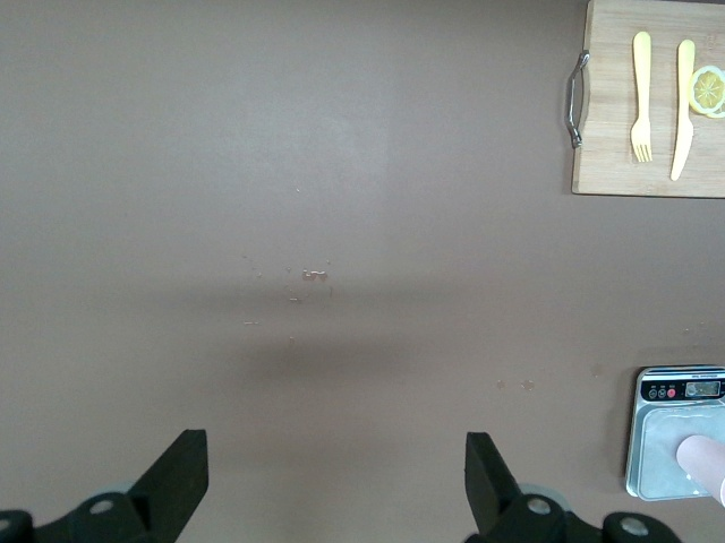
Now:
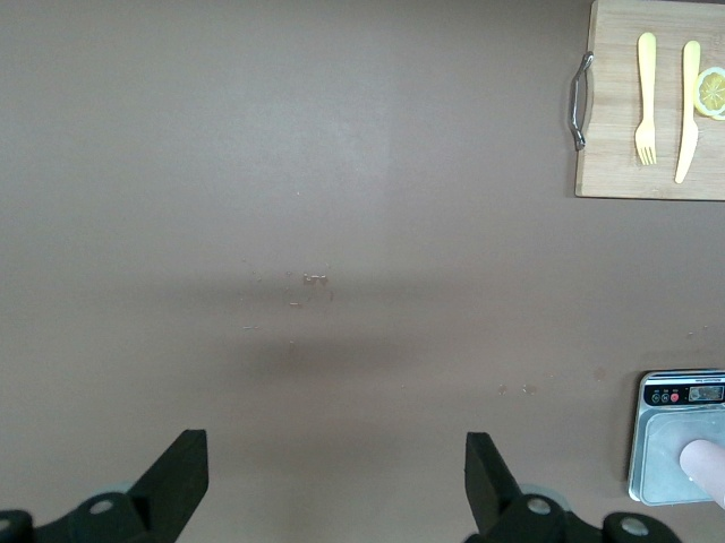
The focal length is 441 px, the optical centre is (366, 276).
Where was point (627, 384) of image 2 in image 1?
[624, 379]
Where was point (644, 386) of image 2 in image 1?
[640, 382]
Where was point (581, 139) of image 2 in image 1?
[578, 137]
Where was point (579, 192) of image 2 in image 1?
[576, 189]
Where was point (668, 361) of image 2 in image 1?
[665, 357]
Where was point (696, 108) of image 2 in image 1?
[691, 105]
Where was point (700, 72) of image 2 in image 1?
[695, 71]
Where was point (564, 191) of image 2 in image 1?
[561, 189]
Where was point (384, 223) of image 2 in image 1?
[383, 219]
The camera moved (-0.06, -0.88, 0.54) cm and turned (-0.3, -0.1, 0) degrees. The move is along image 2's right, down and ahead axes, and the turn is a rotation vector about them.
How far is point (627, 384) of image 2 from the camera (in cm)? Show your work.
Match in image 1: (624, 379)
Lens distortion: small
Without the rotation = (624, 379) rotated by (0.3, 0.1, 0) degrees = (625, 377)
Parallax in y = 377 - 384 = -7 px, too small to triangulate
Depth by eye: about 63.7 cm
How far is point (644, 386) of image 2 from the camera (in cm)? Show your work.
Match in image 1: (640, 382)
Lens distortion: small
Without the rotation = (640, 382) rotated by (0.3, 0.1, 0) degrees = (641, 380)
Parallax in y = 380 - 386 = -6 px, too small to triangulate
Depth by eye: about 61.9 cm
